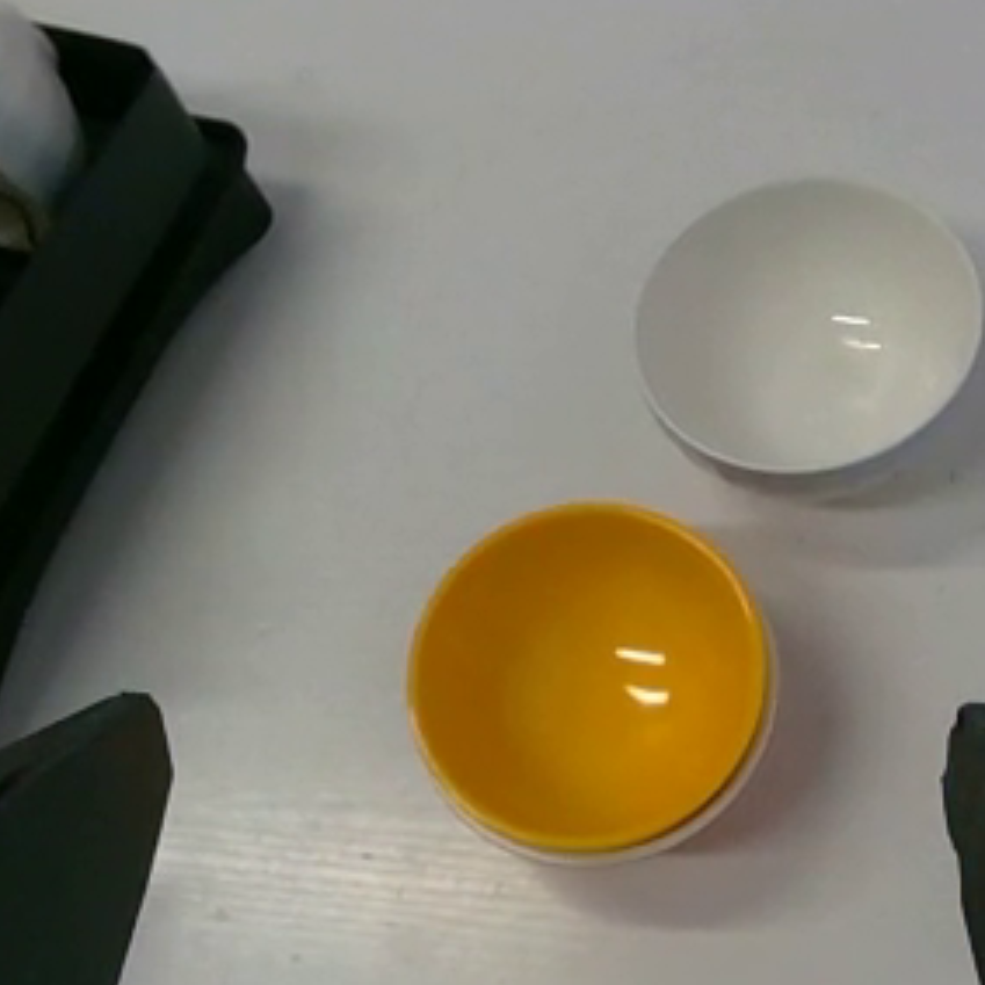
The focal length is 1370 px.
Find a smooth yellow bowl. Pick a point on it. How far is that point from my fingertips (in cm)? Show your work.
Where the fingertips would meet: at (545, 730), depth ≈ 14.9 cm
Smooth yellow bowl: at (586, 680), depth ≈ 46.1 cm
Ahead = object depth - fingertip depth = 46.1 - 14.9 = 31.2 cm
Right of the fingertips ≈ 0.3 cm
Down from the fingertips ≈ 2.2 cm
Distance = √(ahead² + right² + down²) = √(31.2² + 0.3² + 2.2²) = 31.3 cm
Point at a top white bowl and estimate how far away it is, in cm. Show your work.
Position in the image: (812, 325)
Edges: (675, 245), (936, 418)
Size in pixels = √((936 - 675)² + (418 - 245)²) = 313 px
True size ≈ 11.1 cm
Distance from the camera = focal length × true size / size in pixels = 1370 × 11.1 / 313 = 48.6 cm
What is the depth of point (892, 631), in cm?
48.1
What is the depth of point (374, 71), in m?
0.631
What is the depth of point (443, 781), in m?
0.420
